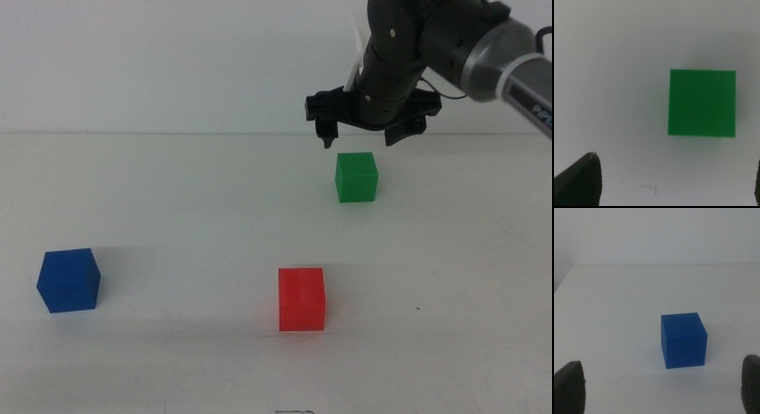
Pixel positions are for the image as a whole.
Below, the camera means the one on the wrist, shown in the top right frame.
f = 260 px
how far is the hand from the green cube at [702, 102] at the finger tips I estimate 7.8 centimeters.
